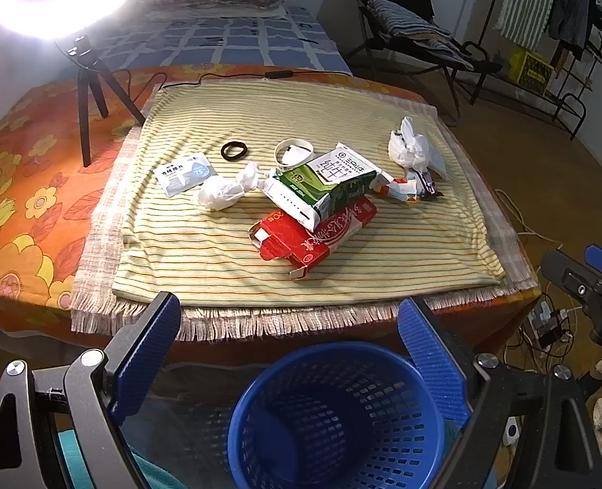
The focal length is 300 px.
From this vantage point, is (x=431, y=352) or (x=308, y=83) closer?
(x=431, y=352)

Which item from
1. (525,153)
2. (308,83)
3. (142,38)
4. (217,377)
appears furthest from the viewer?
(525,153)

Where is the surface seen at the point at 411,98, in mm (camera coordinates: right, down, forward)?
(310, -391, 712)

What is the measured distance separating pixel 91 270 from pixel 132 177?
5.80 inches

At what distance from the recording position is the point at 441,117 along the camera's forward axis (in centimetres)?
134.5

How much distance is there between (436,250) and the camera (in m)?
0.384

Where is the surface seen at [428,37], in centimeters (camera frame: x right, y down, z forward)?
(60.0, -91.3, 102.9)

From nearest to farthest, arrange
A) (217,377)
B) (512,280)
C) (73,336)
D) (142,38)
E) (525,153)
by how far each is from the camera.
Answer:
(73,336), (512,280), (217,377), (142,38), (525,153)

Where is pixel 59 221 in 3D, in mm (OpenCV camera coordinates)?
(-336, -23, 318)

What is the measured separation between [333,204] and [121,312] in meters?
0.266

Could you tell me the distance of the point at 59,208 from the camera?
0.328 m

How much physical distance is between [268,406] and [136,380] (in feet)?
1.641

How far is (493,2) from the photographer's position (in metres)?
1.103

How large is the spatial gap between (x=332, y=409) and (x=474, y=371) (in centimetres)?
52.6

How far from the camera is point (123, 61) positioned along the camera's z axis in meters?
0.686

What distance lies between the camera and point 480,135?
1.316 meters

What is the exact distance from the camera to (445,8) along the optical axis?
146.8cm

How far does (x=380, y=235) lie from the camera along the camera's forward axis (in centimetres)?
37.9

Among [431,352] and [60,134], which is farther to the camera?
[60,134]

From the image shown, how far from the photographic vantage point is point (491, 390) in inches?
2.46

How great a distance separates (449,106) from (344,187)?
5.114 feet

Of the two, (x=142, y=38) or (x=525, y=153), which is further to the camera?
(x=525, y=153)

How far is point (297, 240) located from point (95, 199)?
0.290 m
